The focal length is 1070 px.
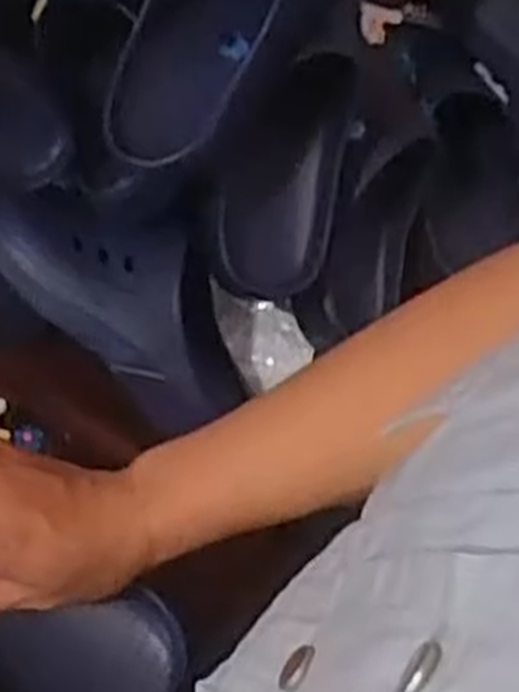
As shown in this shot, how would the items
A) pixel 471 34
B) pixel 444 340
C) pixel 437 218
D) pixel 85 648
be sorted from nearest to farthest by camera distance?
pixel 444 340 < pixel 85 648 < pixel 437 218 < pixel 471 34

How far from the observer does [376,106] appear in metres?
0.862

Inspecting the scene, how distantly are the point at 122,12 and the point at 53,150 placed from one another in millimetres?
107

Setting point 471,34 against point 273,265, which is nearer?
point 273,265

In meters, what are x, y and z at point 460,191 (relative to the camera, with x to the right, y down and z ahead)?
(0.159, -0.121, 0.898)

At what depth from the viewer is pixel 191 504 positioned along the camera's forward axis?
0.498m

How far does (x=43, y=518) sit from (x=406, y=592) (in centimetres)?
26.9

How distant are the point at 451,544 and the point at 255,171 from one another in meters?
0.546

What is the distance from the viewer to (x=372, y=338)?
0.489 m

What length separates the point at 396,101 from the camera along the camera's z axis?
0.875 m

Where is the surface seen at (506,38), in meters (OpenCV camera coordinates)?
(0.204, -0.253, 0.953)

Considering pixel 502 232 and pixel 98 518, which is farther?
pixel 502 232

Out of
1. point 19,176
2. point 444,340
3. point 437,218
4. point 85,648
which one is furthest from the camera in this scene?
point 437,218

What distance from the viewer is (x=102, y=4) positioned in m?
0.768

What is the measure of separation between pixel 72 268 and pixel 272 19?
8.50 inches

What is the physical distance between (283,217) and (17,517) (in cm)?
37.1

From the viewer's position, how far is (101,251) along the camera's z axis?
31.17 inches

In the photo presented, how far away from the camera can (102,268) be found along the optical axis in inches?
31.17

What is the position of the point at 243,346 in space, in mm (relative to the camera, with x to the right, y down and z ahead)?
(-14, 1, 907)

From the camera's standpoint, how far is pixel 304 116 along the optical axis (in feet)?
2.529

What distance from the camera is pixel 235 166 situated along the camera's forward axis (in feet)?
2.513

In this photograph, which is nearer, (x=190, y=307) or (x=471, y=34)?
(x=190, y=307)

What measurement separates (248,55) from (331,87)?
68 millimetres
